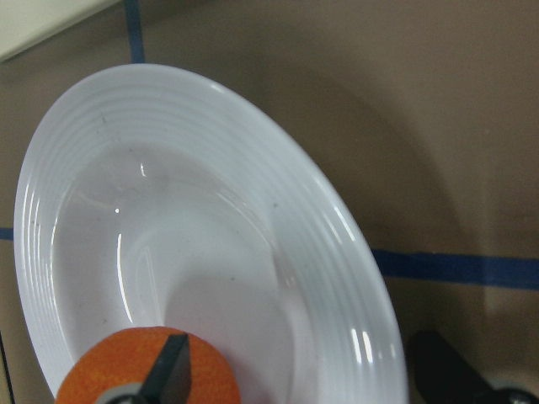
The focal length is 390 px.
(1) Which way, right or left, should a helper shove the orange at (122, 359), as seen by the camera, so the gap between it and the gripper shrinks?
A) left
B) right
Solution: B
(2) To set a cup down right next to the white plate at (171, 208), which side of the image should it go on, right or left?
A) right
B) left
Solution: B
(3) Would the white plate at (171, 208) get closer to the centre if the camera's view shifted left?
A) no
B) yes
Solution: B
